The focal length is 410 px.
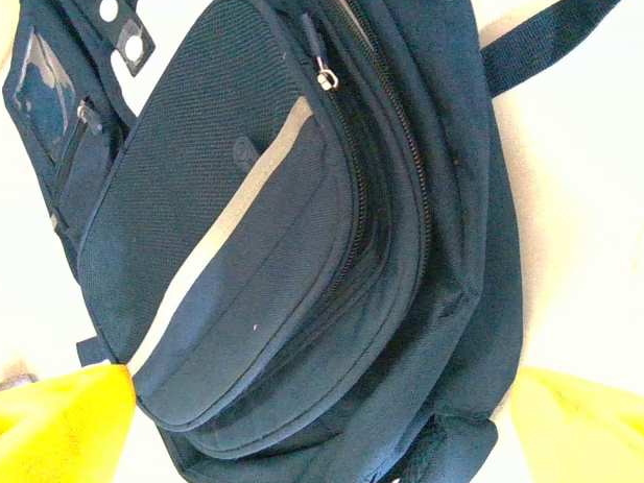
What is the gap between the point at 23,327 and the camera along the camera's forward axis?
1.738 ft

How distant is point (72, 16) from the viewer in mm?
277

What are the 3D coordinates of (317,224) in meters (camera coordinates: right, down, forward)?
(-0.002, -0.007, 0.165)

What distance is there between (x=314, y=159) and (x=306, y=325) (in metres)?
0.077

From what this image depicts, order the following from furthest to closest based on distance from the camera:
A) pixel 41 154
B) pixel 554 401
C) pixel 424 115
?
pixel 41 154 → pixel 424 115 → pixel 554 401

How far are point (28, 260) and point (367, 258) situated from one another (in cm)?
51.1

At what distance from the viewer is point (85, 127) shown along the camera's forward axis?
0.919ft

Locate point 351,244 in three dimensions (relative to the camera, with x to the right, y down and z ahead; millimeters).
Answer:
(11, 1, 159)

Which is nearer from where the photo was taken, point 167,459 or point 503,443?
point 503,443

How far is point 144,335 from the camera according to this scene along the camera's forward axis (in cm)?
25.4

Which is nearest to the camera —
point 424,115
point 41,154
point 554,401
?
point 554,401

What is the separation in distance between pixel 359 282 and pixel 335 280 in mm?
12

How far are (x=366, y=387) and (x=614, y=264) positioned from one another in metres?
0.123

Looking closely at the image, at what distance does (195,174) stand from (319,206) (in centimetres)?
8.1

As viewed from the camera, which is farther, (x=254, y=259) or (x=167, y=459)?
(x=167, y=459)

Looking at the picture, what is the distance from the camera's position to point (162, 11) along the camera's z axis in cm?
23.4

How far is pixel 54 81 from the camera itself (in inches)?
12.01

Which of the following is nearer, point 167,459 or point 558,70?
point 558,70

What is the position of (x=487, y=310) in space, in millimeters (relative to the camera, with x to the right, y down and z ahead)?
(77, 32, 190)

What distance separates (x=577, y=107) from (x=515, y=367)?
0.122 m

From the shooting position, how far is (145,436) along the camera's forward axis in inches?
15.77

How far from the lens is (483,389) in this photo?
196 millimetres

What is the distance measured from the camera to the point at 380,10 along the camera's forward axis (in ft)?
0.535
